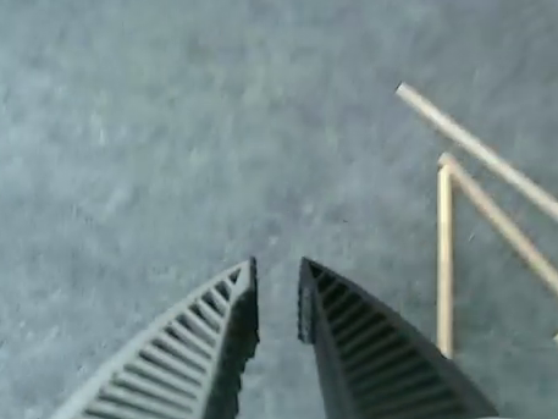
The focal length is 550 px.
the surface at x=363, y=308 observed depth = 11.2 cm
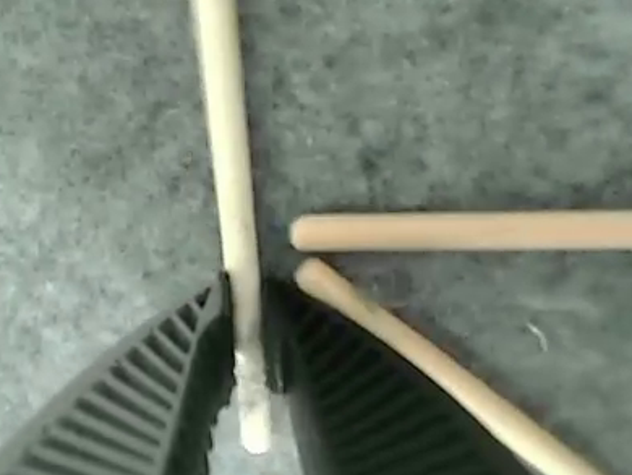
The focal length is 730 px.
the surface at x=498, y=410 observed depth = 12.1 cm
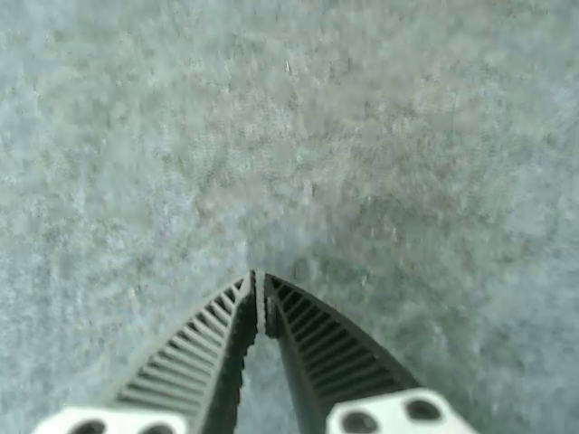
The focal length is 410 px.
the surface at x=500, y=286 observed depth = 15.6 cm
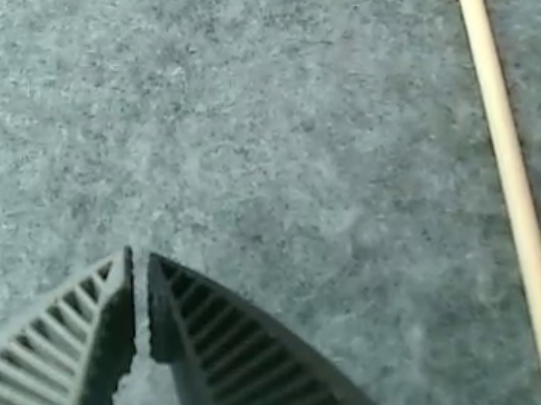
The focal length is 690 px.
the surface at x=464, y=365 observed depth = 16.3 cm
